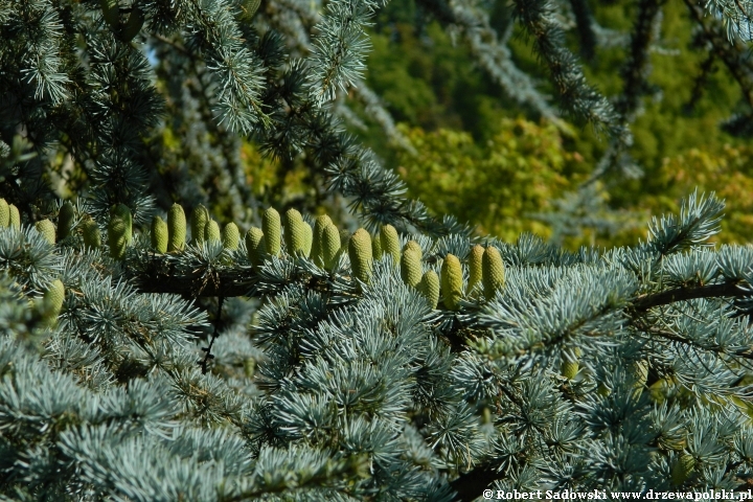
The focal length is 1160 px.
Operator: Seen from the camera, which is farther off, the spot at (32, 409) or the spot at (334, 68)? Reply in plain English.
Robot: The spot at (334, 68) is further away.
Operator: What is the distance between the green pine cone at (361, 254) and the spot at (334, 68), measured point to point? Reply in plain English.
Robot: About 0.31 m.
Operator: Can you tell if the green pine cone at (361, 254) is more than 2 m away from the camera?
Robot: No
